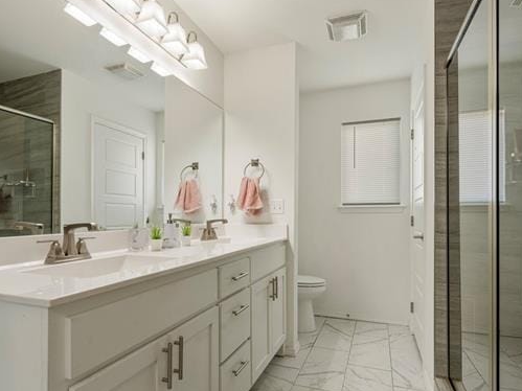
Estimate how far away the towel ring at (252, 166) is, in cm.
241.7
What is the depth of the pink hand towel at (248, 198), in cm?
234.0
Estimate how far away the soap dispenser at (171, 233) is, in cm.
177.1
